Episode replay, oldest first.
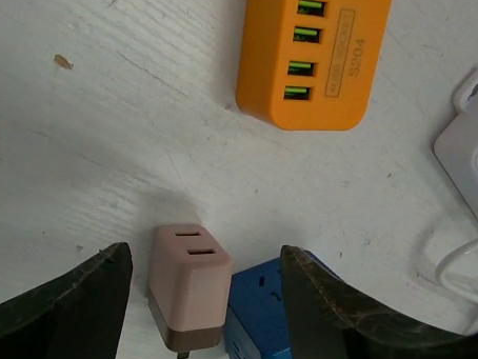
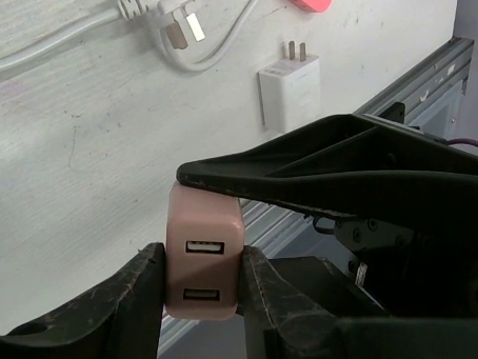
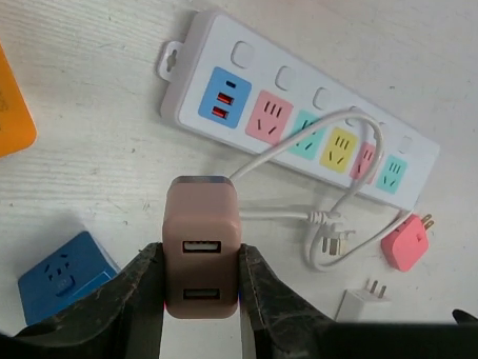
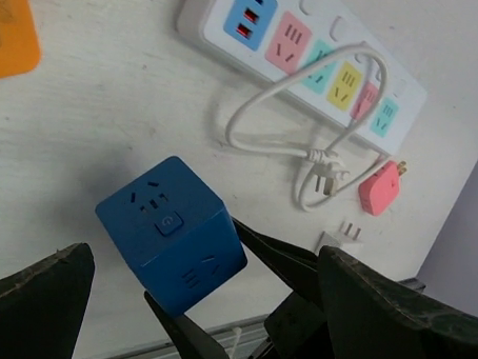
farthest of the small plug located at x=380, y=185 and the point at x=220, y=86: small plug located at x=380, y=185
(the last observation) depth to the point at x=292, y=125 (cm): 38.4
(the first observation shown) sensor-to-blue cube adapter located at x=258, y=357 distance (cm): 18.1
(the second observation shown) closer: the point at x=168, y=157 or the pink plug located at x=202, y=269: pink plug located at x=202, y=269
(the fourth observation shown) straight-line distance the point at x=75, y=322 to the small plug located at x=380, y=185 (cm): 44.4
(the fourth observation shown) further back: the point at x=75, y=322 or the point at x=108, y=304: point at x=108, y=304
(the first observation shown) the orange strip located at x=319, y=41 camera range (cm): 16.5
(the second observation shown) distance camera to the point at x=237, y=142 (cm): 39.4
